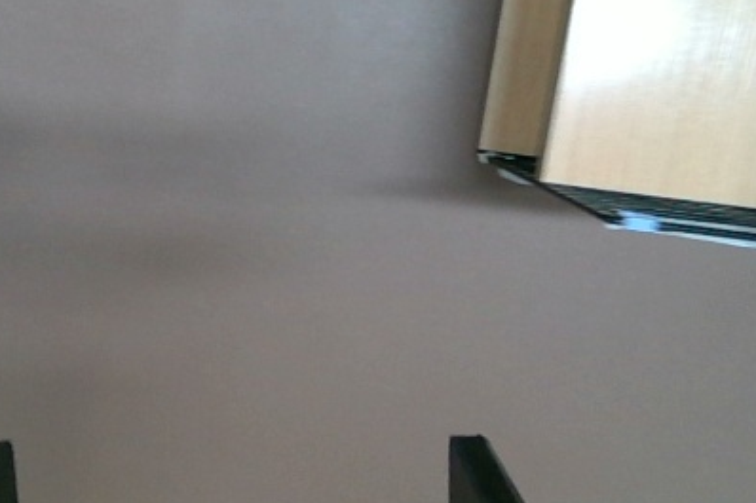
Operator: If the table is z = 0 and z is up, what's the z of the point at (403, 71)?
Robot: 0.0 cm
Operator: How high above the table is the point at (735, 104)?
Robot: 16.2 cm
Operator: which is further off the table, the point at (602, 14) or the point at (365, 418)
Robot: The point at (602, 14)
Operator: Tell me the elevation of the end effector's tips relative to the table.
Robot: 45.8 cm
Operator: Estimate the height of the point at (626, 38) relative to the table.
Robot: 16.1 cm
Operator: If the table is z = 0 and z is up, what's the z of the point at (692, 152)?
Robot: 16.2 cm
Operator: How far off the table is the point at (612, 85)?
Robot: 16.2 cm
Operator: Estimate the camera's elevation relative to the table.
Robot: 60.1 cm
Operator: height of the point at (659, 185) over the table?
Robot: 16.2 cm
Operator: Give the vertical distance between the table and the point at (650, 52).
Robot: 16.1 cm
